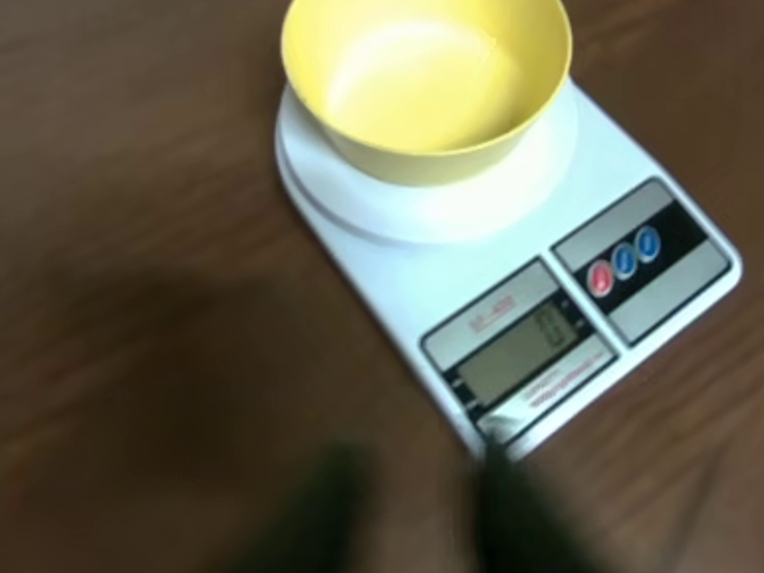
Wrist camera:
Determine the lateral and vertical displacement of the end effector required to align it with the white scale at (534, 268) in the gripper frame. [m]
Right by 0.051 m and down by 0.065 m.
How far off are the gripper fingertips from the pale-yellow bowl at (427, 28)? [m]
~0.250 m.
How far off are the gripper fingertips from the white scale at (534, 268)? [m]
~0.195 m.
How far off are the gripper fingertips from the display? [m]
~0.184 m.
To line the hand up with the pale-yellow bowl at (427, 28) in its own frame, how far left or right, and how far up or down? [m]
Right by 0.004 m and up by 0.026 m.
